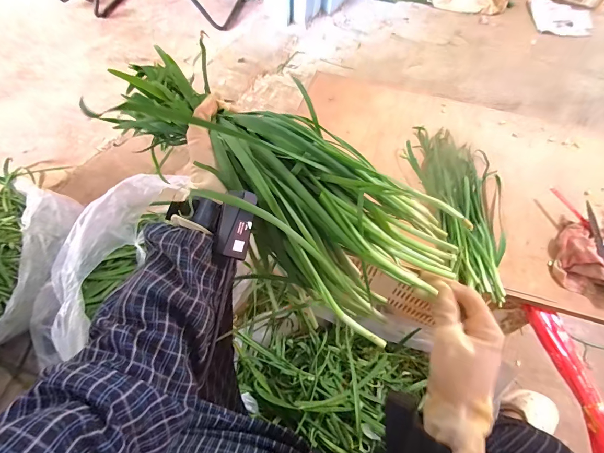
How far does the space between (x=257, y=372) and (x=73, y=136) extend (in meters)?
1.201

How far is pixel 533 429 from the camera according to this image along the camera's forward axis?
44.8 cm

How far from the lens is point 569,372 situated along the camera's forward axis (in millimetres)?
517

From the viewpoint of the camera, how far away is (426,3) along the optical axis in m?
2.025

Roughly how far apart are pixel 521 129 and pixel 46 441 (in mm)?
1071

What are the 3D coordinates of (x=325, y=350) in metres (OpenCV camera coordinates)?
(0.050, 0.267, 0.670)

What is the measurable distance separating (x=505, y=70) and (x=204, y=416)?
202.1cm

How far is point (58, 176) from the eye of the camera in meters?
1.105

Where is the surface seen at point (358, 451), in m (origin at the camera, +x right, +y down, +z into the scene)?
(0.102, 0.410, 0.569)

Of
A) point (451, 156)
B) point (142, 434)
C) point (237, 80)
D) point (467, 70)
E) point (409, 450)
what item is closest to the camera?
point (142, 434)

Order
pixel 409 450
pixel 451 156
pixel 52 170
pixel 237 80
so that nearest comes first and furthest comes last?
1. pixel 409 450
2. pixel 451 156
3. pixel 52 170
4. pixel 237 80

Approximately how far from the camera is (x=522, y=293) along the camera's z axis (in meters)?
0.578

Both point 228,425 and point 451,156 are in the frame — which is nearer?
point 228,425

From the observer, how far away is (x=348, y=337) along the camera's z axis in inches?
26.04

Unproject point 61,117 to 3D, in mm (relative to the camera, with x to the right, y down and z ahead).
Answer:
(-938, -426, 1222)

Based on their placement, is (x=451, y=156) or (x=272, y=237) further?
(x=451, y=156)

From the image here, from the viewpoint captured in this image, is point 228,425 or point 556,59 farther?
point 556,59

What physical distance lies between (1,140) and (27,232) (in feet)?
2.055

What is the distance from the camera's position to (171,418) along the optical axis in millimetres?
266

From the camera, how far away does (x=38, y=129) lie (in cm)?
117.6

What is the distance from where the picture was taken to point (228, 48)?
1.596 meters

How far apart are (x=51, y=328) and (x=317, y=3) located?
6.406 ft

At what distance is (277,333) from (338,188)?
50.5cm
